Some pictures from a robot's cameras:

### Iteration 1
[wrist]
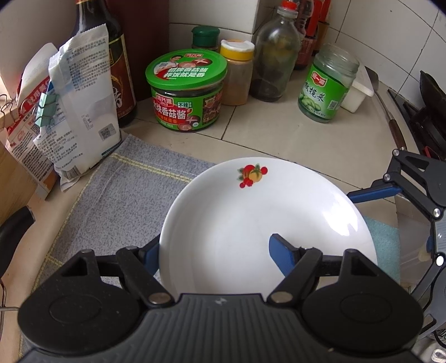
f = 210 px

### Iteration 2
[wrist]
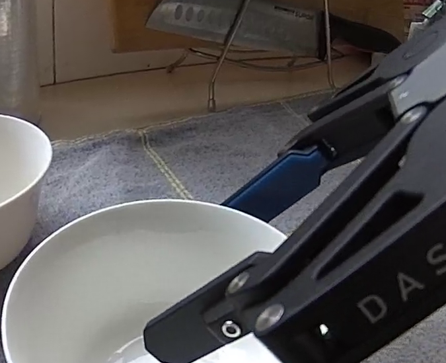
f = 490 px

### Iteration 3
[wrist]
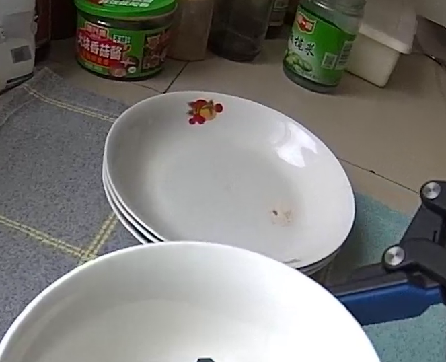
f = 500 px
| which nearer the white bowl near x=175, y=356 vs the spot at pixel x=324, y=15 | The white bowl near x=175, y=356 |
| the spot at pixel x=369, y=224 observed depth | 16.4 in |
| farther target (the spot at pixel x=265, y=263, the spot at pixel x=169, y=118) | The spot at pixel x=169, y=118 |
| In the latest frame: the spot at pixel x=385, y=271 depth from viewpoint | 5.9 in |
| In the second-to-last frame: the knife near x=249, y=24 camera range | 16.5 in |
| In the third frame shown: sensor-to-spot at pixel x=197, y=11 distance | 20.6 in |
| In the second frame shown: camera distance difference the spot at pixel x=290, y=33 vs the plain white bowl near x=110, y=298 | 10.2 in |
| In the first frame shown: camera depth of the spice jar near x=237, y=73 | 10.3 in |
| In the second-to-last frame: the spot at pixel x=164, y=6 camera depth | 14.7 in |
